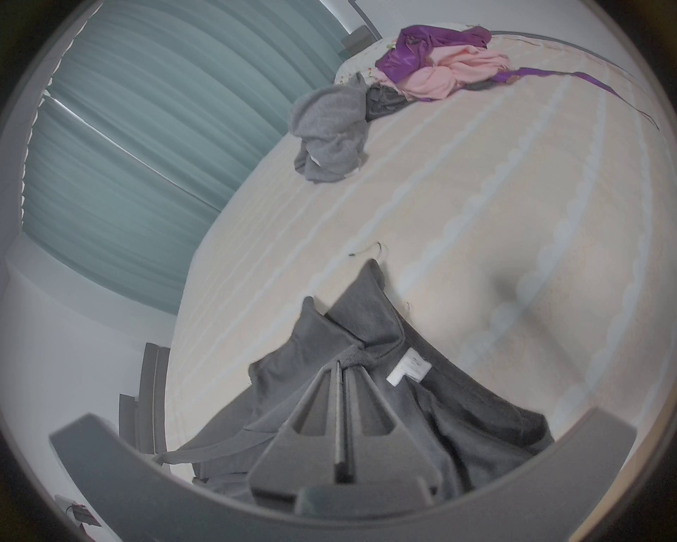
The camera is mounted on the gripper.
What's the range from the camera to pixel (342, 227)?
227 mm.
Compute the depth of pixel (475, 196) in camera coordinates.
136 mm.
Tell me the distance from the viewpoint to pixel (294, 322).
211 mm.
Find the depth of pixel (214, 133).
929 mm.
Can you see whether pixel (261, 397) or pixel (294, 222) is farther from the camera?
Pixel (294, 222).
does pixel (501, 279) exceed 200 mm in distance from the camera
Reply YES or NO.
NO.
